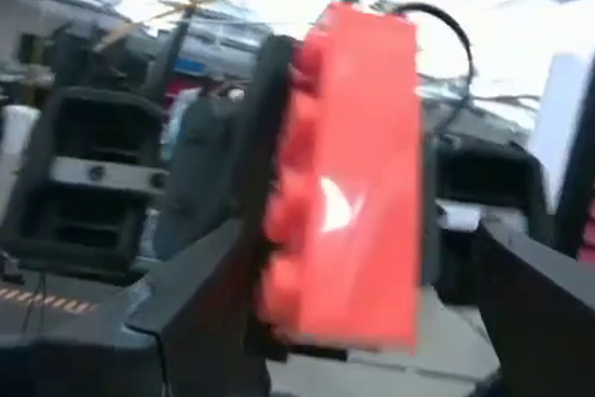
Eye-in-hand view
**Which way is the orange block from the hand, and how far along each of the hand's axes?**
Left 0.006m, then up 0.014m, then back 0.016m

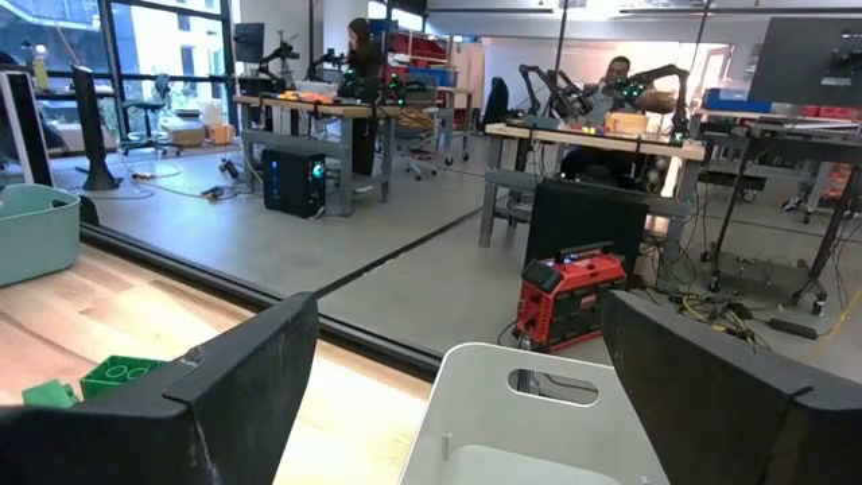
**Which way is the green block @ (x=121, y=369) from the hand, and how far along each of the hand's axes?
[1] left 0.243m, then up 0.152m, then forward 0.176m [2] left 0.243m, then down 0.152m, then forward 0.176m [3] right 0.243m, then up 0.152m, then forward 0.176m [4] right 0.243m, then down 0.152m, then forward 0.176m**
2

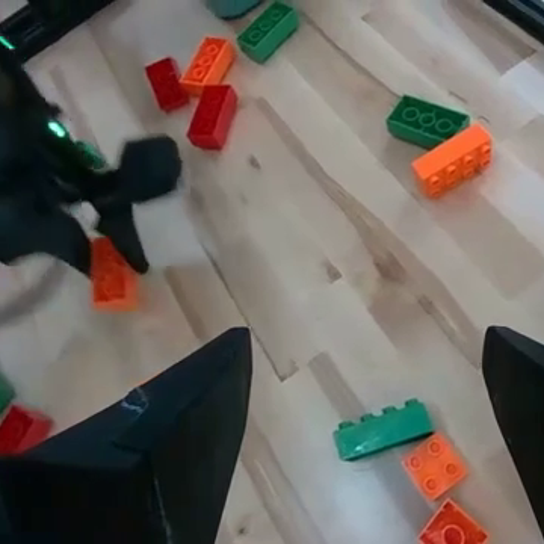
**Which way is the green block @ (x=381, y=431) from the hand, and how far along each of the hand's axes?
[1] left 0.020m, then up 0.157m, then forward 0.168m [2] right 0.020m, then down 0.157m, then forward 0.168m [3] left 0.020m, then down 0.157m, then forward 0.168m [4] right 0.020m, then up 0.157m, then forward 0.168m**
2

